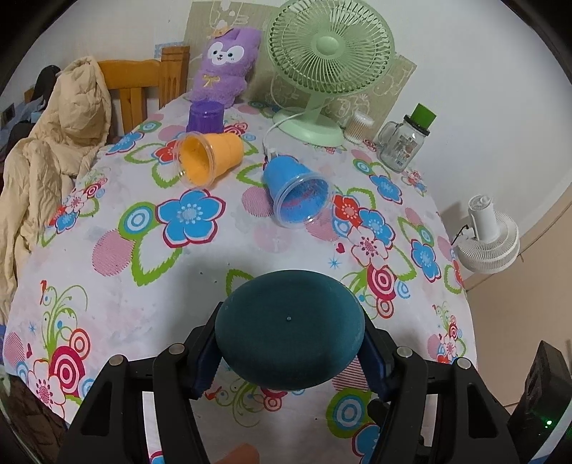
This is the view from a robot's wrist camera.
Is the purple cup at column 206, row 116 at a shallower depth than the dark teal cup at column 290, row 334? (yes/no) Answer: no
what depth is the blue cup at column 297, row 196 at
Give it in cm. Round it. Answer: 30
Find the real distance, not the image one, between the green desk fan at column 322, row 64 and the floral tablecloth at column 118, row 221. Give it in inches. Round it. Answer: 15
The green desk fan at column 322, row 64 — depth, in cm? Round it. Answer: 26
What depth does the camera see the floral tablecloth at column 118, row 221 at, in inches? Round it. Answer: 8
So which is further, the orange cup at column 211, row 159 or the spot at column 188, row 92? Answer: spot at column 188, row 92
